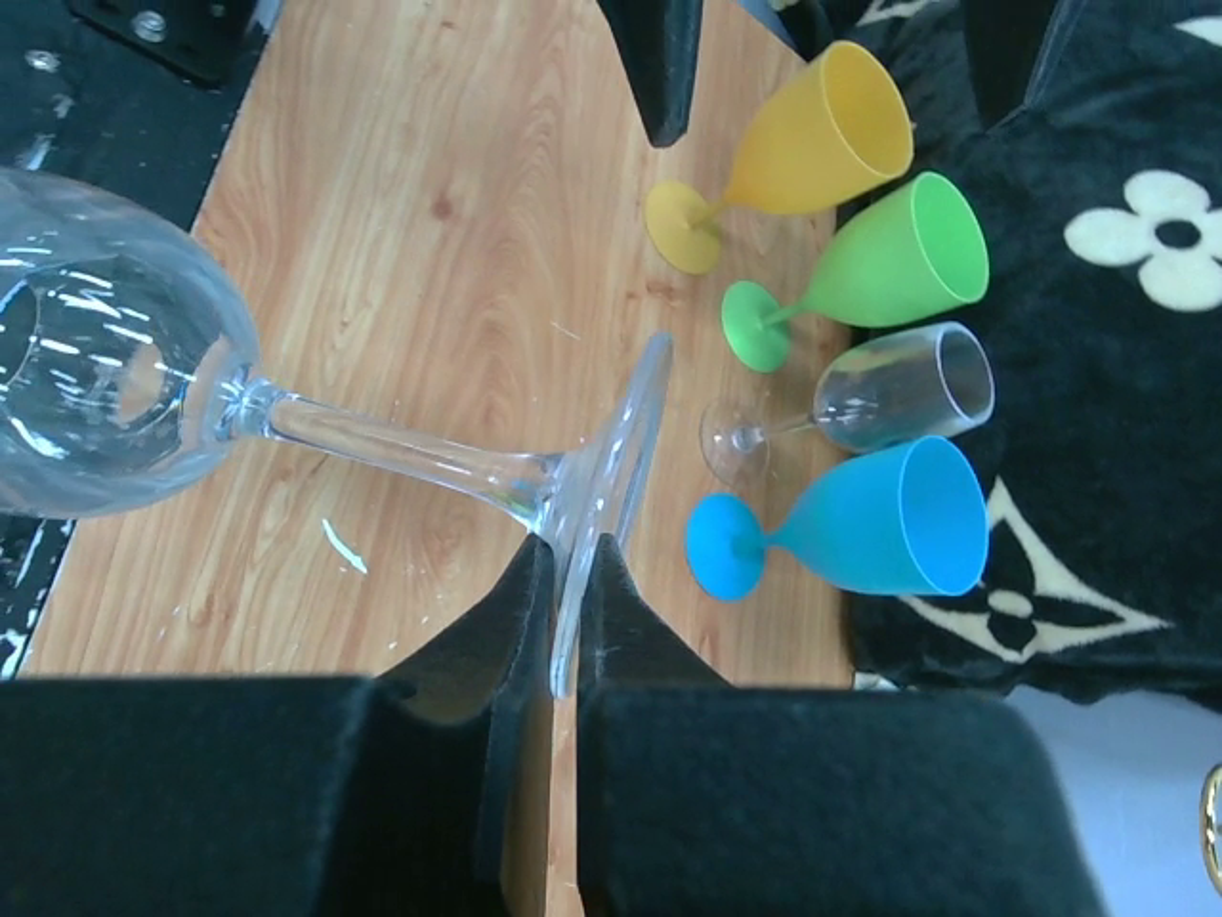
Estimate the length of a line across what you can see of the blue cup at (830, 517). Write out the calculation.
True size ≈ 18.2 cm
Endpoints: (689, 520), (985, 515)
Apparent size = √((985 - 689)² + (520 - 515)²) = 296 px
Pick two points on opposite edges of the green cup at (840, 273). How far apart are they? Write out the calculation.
True size ≈ 18.1 cm
Endpoints: (722, 314), (977, 227)
Apparent size = √((977 - 722)² + (314 - 227)²) = 269 px
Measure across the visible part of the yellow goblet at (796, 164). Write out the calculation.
True size ≈ 18.2 cm
Endpoints: (672, 265), (894, 86)
Apparent size = √((894 - 672)² + (265 - 86)²) = 285 px
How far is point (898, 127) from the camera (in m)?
0.453
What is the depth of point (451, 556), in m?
0.401
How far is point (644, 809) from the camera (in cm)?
3.1
